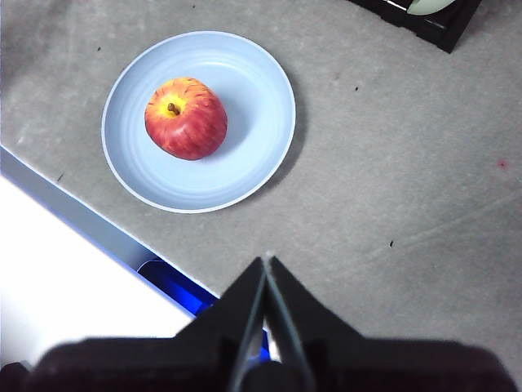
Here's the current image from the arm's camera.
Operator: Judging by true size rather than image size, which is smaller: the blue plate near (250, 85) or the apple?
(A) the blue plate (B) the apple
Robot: B
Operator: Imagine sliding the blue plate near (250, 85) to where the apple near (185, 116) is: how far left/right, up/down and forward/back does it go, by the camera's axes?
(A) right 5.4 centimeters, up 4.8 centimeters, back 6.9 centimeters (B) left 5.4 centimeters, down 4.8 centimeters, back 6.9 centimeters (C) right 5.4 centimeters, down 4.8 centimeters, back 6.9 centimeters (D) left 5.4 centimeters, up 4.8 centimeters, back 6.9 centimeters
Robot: B
